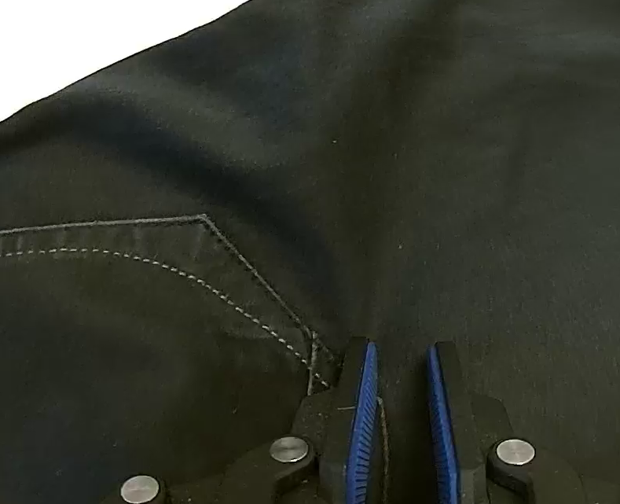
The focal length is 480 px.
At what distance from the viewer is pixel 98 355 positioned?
0.409 feet

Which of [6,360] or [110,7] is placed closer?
[6,360]

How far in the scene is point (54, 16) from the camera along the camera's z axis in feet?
0.617

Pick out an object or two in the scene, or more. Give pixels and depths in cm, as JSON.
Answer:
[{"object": "pants", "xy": [413, 200], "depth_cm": 14.0}]

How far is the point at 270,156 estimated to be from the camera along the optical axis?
14.3cm

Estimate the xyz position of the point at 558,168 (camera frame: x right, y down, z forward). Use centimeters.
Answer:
(7.9, -2.7, 14.1)

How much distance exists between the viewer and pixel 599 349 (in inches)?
4.80

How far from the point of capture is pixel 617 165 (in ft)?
0.461

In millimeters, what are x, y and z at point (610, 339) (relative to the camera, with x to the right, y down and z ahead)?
(87, 27, 122)

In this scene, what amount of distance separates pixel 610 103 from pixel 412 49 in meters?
0.077

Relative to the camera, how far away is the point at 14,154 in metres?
0.144

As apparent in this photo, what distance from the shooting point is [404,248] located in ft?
0.445

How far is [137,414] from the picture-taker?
0.120 m

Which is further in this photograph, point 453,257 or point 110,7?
point 110,7

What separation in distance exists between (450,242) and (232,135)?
0.072m

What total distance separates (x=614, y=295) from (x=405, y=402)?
0.072 m

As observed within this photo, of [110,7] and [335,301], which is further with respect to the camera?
[110,7]

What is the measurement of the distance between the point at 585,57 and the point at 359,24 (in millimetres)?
88
